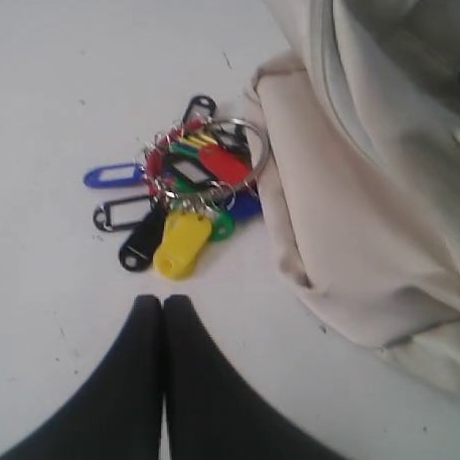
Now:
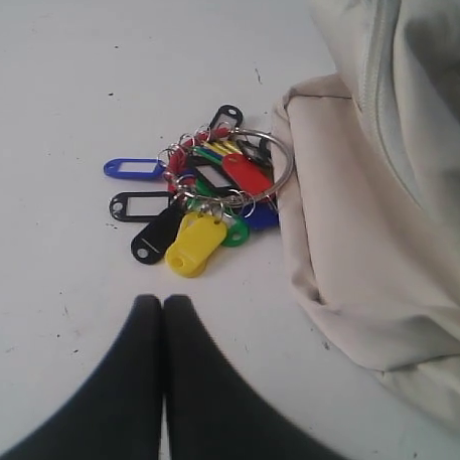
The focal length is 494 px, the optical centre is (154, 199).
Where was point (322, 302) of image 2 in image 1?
[311, 285]
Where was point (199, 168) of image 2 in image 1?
[177, 165]
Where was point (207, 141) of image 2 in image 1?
[182, 136]
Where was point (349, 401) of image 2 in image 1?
[352, 382]
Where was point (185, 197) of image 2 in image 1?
[166, 198]
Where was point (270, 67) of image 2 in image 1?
[240, 51]
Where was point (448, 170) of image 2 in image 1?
[405, 135]
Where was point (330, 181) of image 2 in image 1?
[307, 159]
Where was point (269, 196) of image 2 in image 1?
[248, 184]
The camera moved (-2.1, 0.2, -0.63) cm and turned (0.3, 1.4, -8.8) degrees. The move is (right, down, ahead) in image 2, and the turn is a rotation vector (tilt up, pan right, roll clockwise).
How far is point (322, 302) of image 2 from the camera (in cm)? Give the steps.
In image 1: (311, 285)
Lens distortion: small
Corrected for the turn = (311, 285) rotated by (-0.3, -1.4, 8.8) degrees = (283, 309)
Shift in x = 283 - 322 = -39 px
Pixels from centre = 283 - 154 = 129 px
Depth = (focal length · move right - pixels from centre · move ahead) / shift = (494 · (-2.1) - 129 · (-0.63)) / (-39) = (-1037.4 - (-81.27)) / (-39) = -956.13 / (-39) = 24.5 cm
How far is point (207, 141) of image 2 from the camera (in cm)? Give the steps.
In image 1: (182, 136)
Lens distortion: small
Corrected for the turn = (182, 136) rotated by (-0.3, -1.4, 8.8) degrees = (179, 143)
Shift in x = 179 - 207 = -28 px
Pixels from centre = 179 - 154 = 25 px
Depth = (focal length · move right - pixels from centre · move ahead) / shift = (494 · (-2.1) - 25 · (-0.63)) / (-28) = (-1037.4 - (-15.75)) / (-28) = -1021.65 / (-28) = 36.5 cm
